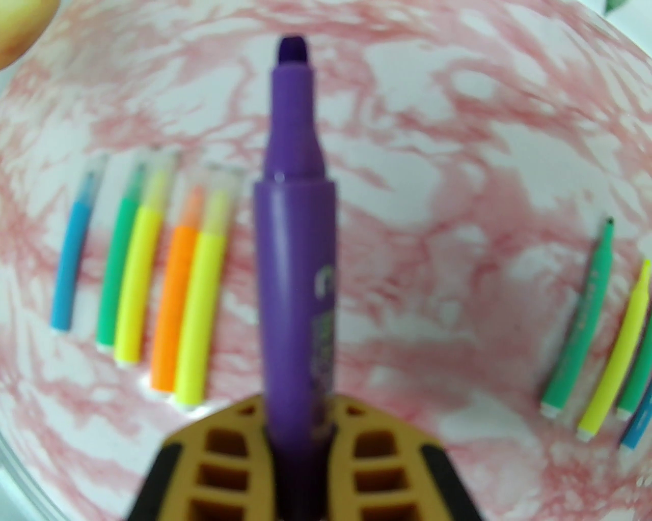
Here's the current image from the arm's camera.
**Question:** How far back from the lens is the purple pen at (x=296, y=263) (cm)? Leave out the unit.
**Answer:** 5.6

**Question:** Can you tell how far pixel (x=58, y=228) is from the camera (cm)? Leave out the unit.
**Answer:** 21.4

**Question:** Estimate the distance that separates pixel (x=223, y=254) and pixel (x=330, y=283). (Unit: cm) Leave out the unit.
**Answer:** 13.1

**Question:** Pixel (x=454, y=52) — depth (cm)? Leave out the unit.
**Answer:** 18.6

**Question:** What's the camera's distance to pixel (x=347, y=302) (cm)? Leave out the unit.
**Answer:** 16.6

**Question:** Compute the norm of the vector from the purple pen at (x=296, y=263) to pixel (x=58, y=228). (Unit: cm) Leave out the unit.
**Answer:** 25.0

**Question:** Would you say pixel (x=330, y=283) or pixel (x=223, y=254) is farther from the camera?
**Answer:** pixel (x=223, y=254)

